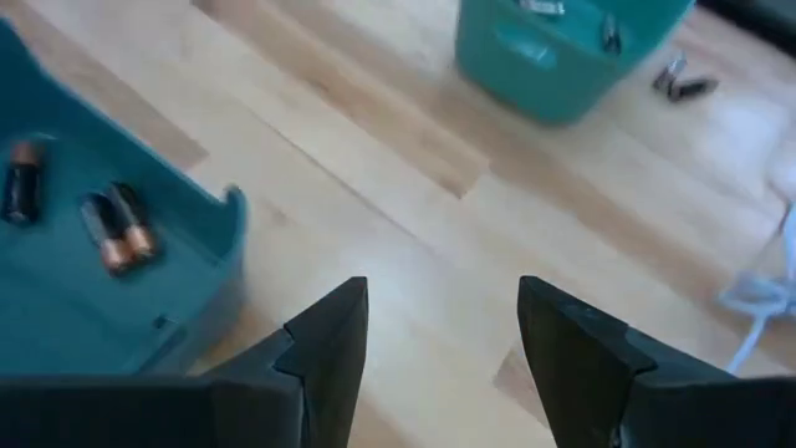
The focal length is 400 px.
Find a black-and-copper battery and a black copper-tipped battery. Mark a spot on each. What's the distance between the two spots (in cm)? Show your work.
Black-and-copper battery: at (20, 210), depth ≈ 22.4 cm
Black copper-tipped battery: at (97, 212), depth ≈ 22.9 cm
Offset across the image ≈ 4.0 cm
Depth offset = 22.9 - 22.4 = 0.5 cm
Total distance = √(offset across the image² + depth offset²) = √(4.0² + 0.5²) = 4.0 cm
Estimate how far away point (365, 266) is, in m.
0.249
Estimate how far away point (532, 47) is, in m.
0.266
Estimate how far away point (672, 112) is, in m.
0.360
